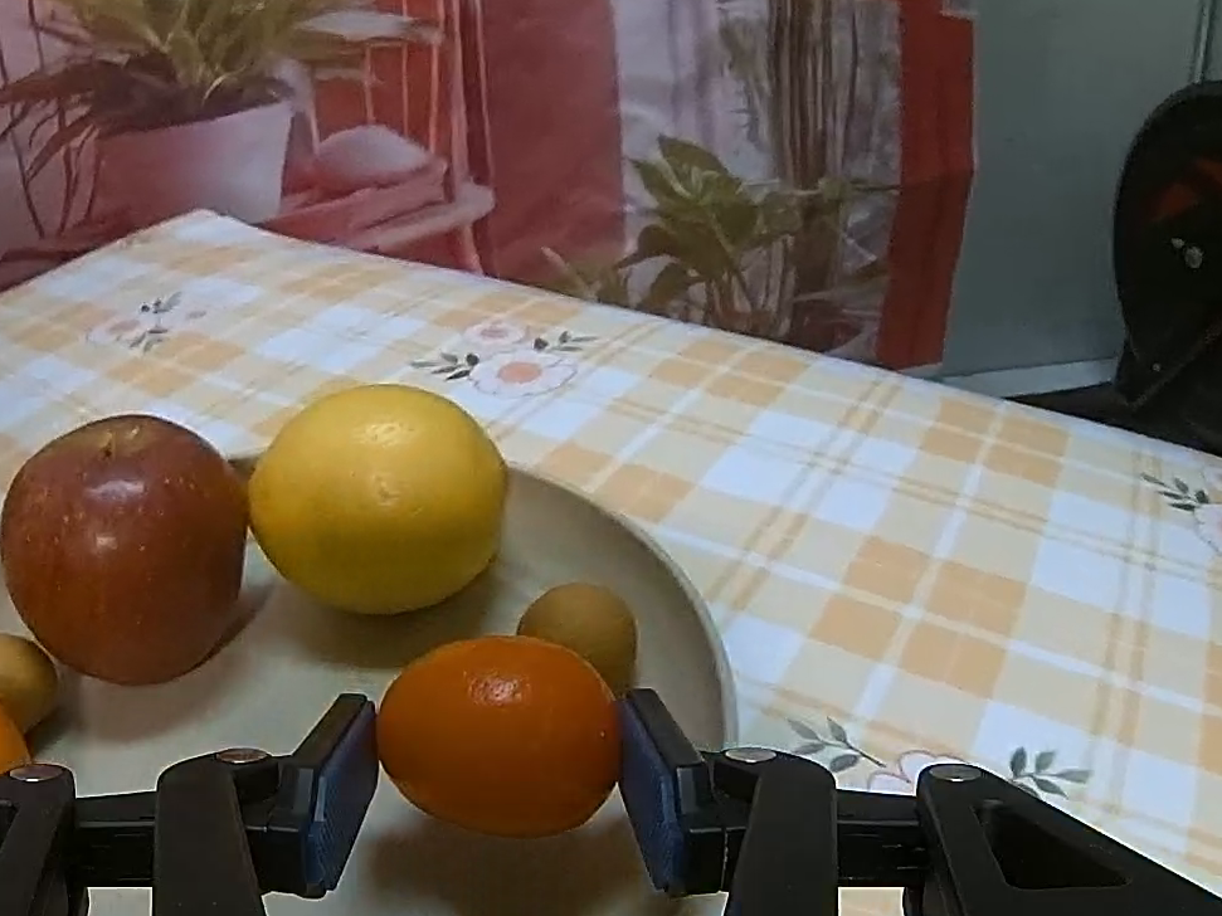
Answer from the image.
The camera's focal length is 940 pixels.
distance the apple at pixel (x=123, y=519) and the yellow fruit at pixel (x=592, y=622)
Roughly 10.2 centimeters in a straight line.
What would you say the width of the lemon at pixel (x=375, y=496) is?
That'd be about 6.0 centimeters.
